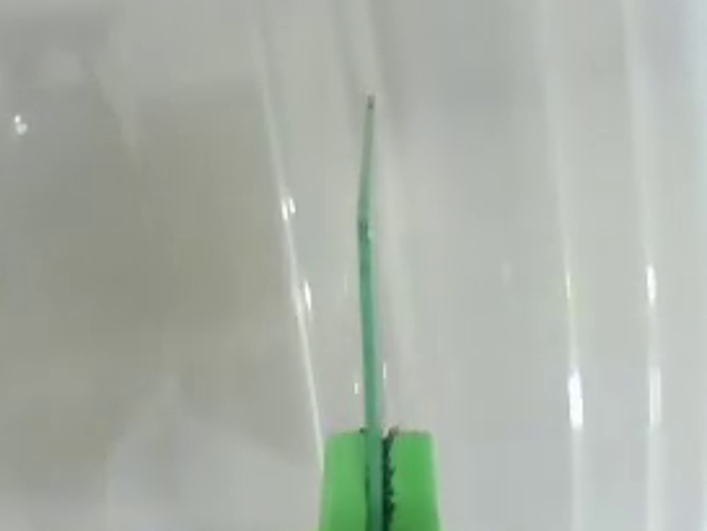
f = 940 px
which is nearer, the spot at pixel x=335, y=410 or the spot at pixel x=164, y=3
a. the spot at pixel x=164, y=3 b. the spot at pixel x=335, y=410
a

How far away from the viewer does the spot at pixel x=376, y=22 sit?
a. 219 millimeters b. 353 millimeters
a

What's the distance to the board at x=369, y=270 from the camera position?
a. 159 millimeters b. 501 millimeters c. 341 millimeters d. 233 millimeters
d

